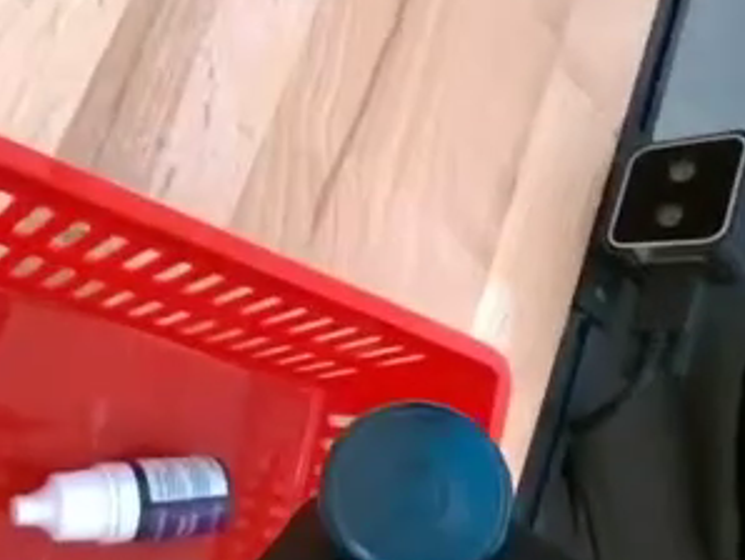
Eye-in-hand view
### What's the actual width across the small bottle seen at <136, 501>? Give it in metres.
Approximately 0.017 m.

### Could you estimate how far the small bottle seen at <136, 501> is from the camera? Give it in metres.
Around 0.178 m.

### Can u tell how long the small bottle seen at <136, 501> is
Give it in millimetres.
Roughly 48 mm at its longest.

